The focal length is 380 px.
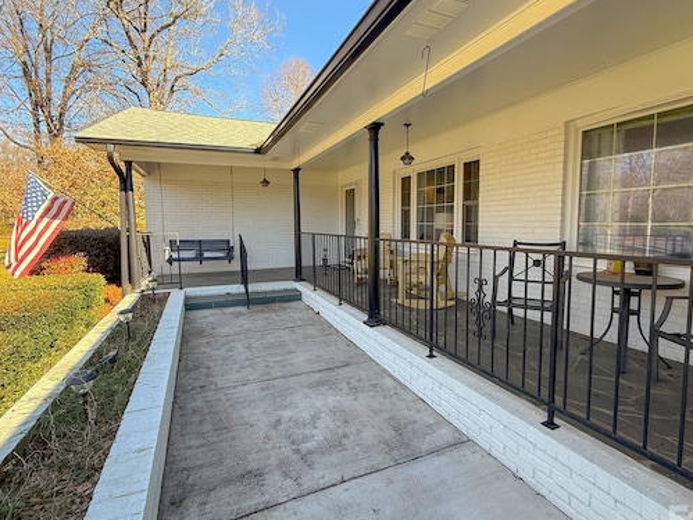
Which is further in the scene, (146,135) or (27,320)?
(146,135)

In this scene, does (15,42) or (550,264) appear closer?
(550,264)

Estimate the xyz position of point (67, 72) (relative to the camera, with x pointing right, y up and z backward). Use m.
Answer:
(-8.86, 5.99, -12.49)

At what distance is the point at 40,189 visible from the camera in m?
4.64

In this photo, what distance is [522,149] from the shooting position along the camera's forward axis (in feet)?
13.4

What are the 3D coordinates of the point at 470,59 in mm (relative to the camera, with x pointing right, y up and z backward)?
(880, 1418, -2580)

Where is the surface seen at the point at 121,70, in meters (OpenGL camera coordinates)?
(-7.27, 6.20, -12.62)

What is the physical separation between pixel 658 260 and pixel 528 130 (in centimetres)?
311

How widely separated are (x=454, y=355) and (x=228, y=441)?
1.63 meters

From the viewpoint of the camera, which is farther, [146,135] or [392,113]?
[146,135]

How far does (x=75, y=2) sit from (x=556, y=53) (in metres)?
14.4

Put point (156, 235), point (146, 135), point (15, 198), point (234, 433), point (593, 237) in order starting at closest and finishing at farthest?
point (234, 433), point (593, 237), point (146, 135), point (156, 235), point (15, 198)

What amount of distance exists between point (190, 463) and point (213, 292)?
4.34 m

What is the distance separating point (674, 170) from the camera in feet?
9.36

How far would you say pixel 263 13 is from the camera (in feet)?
43.5

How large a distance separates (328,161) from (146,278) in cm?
418

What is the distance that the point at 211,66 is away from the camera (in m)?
13.4

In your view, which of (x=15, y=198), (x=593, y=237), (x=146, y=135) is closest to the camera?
(x=593, y=237)

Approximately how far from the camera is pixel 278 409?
9.33ft

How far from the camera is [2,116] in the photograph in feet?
40.3

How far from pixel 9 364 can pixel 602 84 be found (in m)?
5.40

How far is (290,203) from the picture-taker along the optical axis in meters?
9.11

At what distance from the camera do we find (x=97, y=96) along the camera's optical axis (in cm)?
1268
